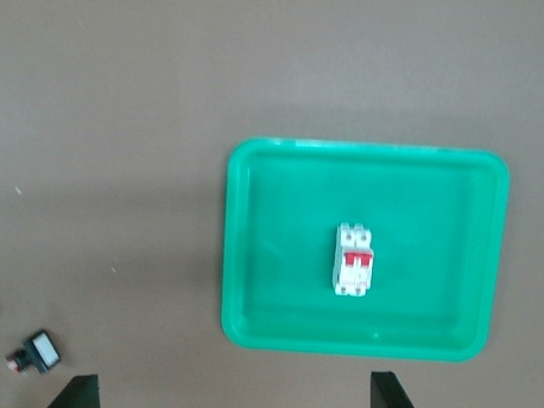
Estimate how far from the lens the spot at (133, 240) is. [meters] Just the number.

0.59

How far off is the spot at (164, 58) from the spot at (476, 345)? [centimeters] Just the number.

52

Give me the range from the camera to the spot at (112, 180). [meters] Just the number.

0.58

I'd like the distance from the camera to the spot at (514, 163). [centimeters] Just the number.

56

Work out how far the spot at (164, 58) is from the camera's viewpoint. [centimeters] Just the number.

56

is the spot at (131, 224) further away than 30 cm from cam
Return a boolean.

True

